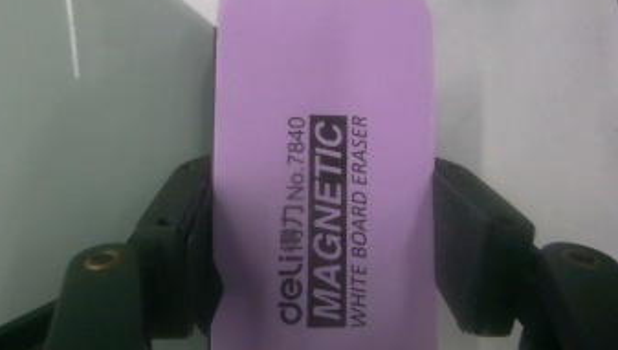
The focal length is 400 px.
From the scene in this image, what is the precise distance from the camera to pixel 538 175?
155 millimetres

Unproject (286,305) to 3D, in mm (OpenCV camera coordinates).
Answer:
(-4, 25, 79)

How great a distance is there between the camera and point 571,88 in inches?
6.43

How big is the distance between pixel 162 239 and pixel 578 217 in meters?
0.145

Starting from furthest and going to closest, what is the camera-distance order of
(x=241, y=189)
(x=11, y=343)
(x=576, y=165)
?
1. (x=576, y=165)
2. (x=241, y=189)
3. (x=11, y=343)

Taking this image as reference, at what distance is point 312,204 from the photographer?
8.1 cm

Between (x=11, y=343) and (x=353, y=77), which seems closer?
(x=11, y=343)

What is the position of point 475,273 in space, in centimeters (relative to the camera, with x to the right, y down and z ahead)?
(2.8, 1.7, 7.0)

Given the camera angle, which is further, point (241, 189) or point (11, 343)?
point (241, 189)

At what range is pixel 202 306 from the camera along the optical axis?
0.074 m

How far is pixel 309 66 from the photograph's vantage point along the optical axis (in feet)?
0.270

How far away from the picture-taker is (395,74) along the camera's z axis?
0.278 feet

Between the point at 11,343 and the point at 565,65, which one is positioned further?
the point at 565,65

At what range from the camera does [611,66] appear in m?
0.162

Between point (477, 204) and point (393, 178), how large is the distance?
17mm

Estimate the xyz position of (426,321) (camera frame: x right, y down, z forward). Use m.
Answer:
(0.023, 0.029, 0.083)

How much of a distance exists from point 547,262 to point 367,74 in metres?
0.047

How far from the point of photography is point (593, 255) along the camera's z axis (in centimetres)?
6.7

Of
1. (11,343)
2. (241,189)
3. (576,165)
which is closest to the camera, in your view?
(11,343)

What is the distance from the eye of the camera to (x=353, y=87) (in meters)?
0.083

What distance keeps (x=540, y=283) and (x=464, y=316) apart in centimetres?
1.6

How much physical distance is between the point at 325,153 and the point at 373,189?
0.012 metres

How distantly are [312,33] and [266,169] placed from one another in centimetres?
3.0
